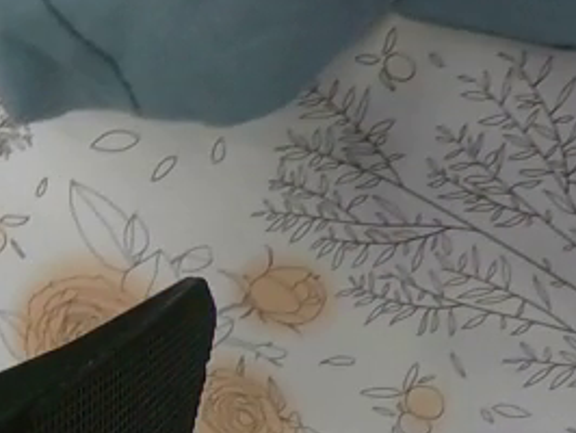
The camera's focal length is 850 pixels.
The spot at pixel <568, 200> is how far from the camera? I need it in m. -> 0.187 metres
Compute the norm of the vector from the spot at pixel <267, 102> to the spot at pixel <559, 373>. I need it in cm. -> 9.9 centimetres
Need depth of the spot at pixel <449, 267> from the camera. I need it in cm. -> 20.1 centimetres
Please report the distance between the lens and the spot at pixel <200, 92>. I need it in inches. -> 6.5 inches
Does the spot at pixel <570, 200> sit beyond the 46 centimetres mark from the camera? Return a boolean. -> false
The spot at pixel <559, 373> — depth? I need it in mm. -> 202 millimetres
